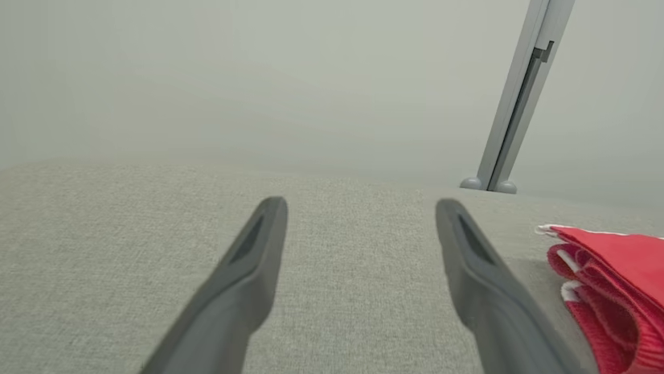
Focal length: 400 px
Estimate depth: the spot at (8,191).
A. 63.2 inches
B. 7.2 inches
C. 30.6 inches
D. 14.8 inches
D
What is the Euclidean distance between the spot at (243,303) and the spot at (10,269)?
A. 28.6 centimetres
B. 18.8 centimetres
A
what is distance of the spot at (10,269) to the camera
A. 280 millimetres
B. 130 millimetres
A
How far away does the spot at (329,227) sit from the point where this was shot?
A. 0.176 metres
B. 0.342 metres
B
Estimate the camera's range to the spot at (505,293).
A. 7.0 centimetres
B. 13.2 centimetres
A
